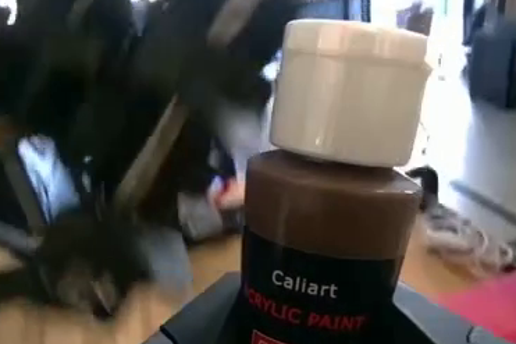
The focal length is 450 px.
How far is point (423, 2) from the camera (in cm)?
439.1
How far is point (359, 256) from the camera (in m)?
0.077
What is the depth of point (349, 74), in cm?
7.1
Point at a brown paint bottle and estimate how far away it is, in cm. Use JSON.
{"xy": [331, 201], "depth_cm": 7.4}
